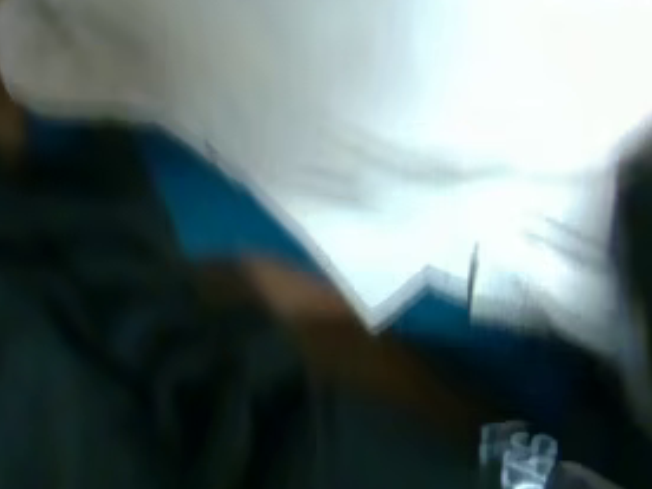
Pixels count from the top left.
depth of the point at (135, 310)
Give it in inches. 8.9 in
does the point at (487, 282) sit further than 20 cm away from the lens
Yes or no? Yes
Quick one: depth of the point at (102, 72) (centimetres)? 21.6 cm
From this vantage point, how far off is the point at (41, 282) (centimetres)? 21.4 cm
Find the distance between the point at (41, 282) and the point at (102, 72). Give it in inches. 2.5 in
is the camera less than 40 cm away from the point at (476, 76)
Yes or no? Yes
